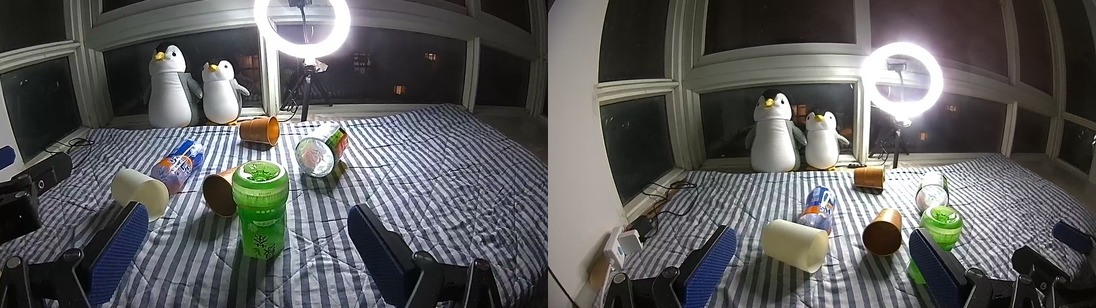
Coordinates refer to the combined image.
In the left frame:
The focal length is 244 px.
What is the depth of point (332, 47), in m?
0.61
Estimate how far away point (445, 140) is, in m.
0.49
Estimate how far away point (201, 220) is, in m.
0.37
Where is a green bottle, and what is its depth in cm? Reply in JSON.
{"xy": [261, 208], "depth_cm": 25.4}
